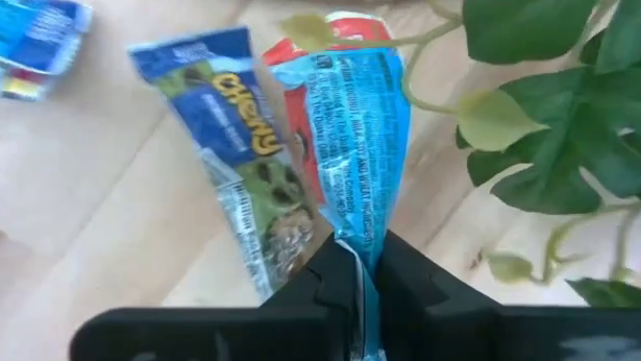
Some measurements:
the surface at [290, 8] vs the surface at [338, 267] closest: The surface at [338, 267]
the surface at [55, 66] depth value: 122 mm
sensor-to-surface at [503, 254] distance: 161 mm
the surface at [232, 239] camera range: 149 mm
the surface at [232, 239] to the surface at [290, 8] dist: 102 mm
